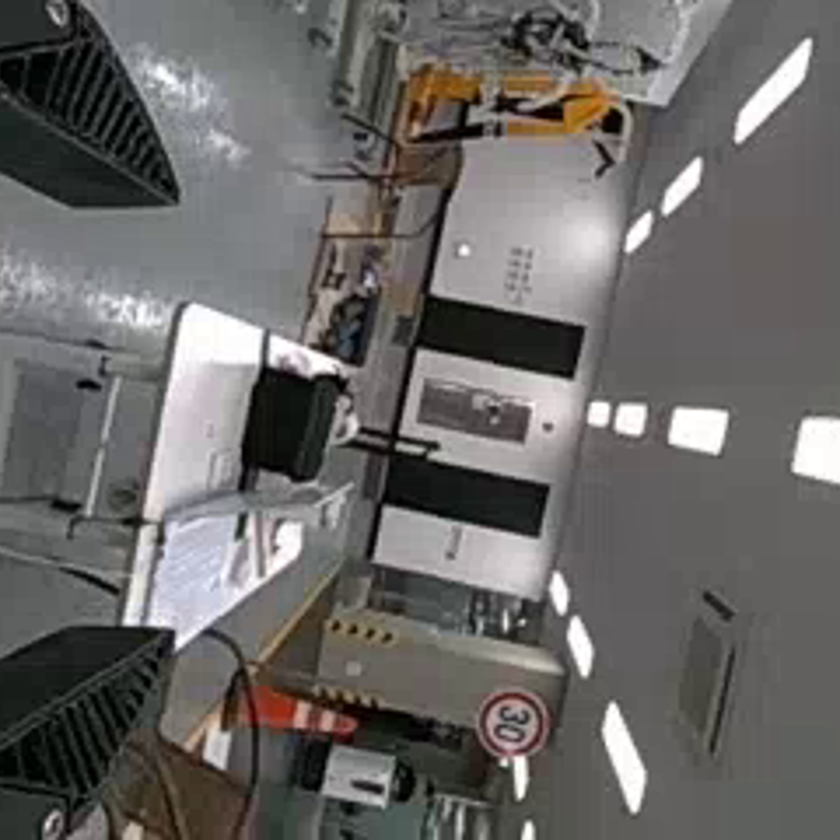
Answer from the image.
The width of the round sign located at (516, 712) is 1.5 ft.
